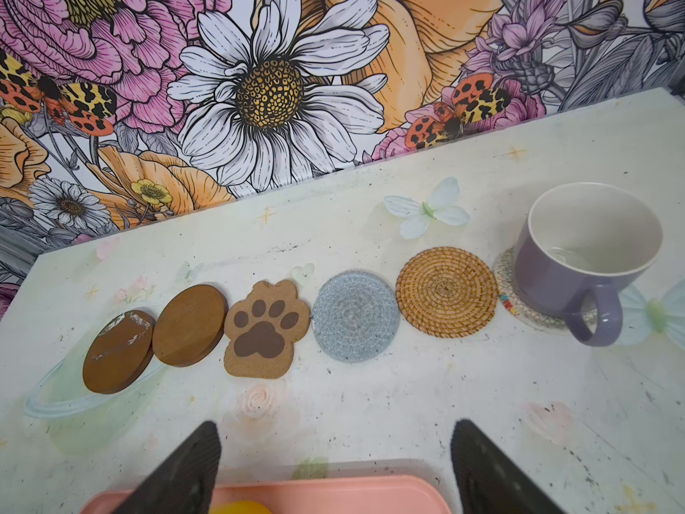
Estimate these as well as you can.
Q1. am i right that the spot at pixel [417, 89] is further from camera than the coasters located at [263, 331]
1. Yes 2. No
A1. 1. Yes

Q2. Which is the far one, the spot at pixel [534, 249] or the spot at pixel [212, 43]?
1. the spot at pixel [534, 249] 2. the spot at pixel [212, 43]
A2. 2. the spot at pixel [212, 43]

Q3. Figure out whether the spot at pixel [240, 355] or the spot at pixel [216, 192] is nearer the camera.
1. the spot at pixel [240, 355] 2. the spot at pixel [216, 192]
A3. 1. the spot at pixel [240, 355]

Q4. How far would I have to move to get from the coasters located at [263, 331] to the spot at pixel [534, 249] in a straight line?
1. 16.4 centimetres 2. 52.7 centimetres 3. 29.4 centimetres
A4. 3. 29.4 centimetres

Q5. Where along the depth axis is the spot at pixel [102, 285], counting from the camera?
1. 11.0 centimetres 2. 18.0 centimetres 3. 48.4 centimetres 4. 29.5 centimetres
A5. 3. 48.4 centimetres

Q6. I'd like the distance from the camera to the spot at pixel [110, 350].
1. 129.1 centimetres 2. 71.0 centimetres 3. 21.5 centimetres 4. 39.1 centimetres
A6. 4. 39.1 centimetres

